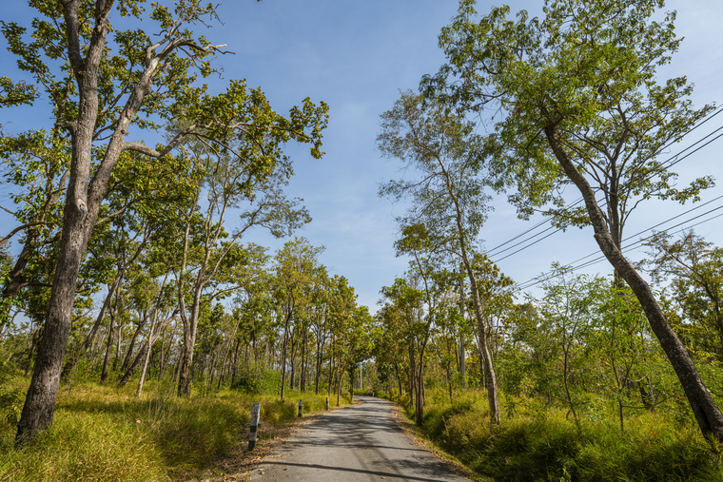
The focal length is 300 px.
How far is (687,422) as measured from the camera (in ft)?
17.4

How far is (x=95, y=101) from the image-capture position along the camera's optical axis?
19.3 ft

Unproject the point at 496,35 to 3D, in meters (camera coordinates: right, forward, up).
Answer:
(3.73, 8.30, 5.70)

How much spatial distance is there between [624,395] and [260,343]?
4116 cm

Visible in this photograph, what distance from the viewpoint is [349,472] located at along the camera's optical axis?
6.00m

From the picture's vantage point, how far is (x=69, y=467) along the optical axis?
372 cm

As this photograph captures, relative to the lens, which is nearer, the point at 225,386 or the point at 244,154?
the point at 244,154

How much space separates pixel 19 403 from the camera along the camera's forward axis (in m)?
6.07

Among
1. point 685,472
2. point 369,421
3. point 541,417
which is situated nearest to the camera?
point 685,472

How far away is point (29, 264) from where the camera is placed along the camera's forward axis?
9.69 metres

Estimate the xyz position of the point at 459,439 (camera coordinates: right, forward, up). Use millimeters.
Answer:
(3058, 9383, -6236)

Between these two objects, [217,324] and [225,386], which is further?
[217,324]

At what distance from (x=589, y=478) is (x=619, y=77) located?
8389 millimetres

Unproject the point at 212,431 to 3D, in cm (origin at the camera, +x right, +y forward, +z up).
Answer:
(-356, 715, -455)

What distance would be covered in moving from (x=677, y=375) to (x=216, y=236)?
16447 millimetres

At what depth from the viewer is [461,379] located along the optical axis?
50.0 feet

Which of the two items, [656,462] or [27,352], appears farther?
[27,352]

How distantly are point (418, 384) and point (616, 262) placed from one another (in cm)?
1208

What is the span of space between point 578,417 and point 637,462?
236 centimetres

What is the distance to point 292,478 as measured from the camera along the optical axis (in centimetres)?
543

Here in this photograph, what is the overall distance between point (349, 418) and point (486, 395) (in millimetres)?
7068

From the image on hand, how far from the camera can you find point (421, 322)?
14.6m

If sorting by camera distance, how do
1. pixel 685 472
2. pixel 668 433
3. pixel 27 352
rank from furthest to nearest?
pixel 27 352, pixel 668 433, pixel 685 472
